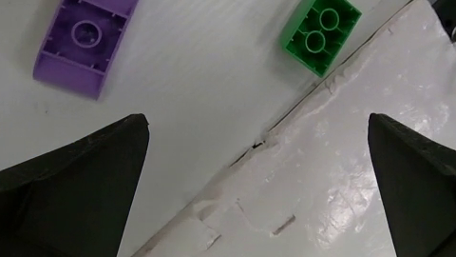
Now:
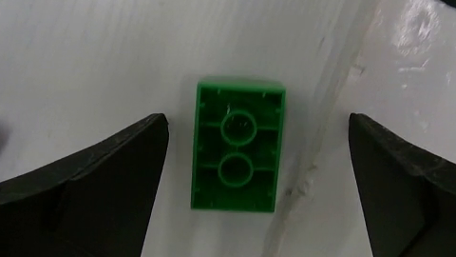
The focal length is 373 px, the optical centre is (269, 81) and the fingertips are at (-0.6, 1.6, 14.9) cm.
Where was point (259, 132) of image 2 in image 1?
[336, 28]
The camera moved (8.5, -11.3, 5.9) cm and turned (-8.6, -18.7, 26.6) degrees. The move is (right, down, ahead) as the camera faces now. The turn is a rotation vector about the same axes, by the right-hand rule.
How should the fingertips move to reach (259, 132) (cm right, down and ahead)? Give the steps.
Same point in image 1: (336, 28)
Lens distortion: small
Corrected for the turn = (336, 28) rotated by (8.6, 18.7, -26.6) degrees = (424, -98)
Shift in y = -98 - 132 = -230 px
Pixels from centre = -98 - 81 = -179 px
Depth = (focal length * move down - pixels from centre * move ahead) / shift = (373 * (-11.3) - (-179) * 5.9) / (-230) = (-4214.9 - (-1056.1)) / (-230) = -3158.8 / (-230) = 13.7 cm
Right of the camera = (x - centre x) * depth / focal length = (259 - 269) * 13.7 / 373 = -0.4 cm
Down from the camera = (y - centre y) * depth / focal length = (132 - 81) * 13.7 / 373 = 1.9 cm
Offset = (right, down, depth) - fingertips = (-0.4, 1.9, 13.7) - (-0.6, 1.6, 14.9) = (0.2, 0.3, -1.2) cm
Would the fingertips close on that exact spot? yes
